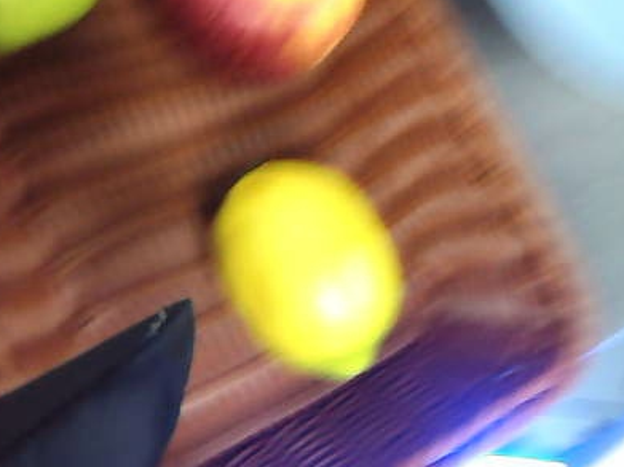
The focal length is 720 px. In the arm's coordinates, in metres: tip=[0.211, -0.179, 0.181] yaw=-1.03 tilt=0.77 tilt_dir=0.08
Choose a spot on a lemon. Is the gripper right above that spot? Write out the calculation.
Lemon: at (307, 266)
Spot straight below the gripper: (279, 359)
Gap right in the picture ≈ 0.004 m
Gap up in the picture ≈ 0.028 m
Picture right, in the arm's axes = (cos(yaw), sin(yaw)) = (cos(-1.03), sin(-1.03)) = (0.515, -0.857)
Picture up, in the arm's axes = (-sin(yaw), cos(yaw)) = (0.857, 0.515)
Move = gap right · picture right + gap up · picture up = 0.004 · (0.515, -0.857) + 0.028 · (0.857, 0.515) = (0.026, 0.011) m
Goal = tip + move = (0.211, -0.179) + (0.026, 0.011) = (0.237, -0.168) m
Length of the move = √(0.026² + 0.011²) = 0.028 m
Lined up (within 0.02 m)? 0.028 ≥ 0.02, so no
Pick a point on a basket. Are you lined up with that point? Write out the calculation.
Basket: at (426, 192)
Spot straight below the gripper: (279, 359)
Gap right in the picture ≈ 0.066 m
Gap up in the picture ≈ 0.073 m
Picture right, in the arm's axes = (cos(yaw), sin(yaw)) = (cos(-1.03), sin(-1.03)) = (0.515, -0.857)
Picture up, in the arm's axes = (-sin(yaw), cos(yaw)) = (0.857, 0.515)
Move = gap right · picture right + gap up · picture up = 0.066 · (0.515, -0.857) + 0.073 · (0.857, 0.515) = (0.097, -0.019) m
Goal = tip + move = (0.211, -0.179) + (0.097, -0.019) = (0.308, -0.198) m
Length of the move = √(0.097² + (-0.019)²) = 0.099 m
Lined up (within 0.02 m)? 0.099 ≥ 0.02, so no
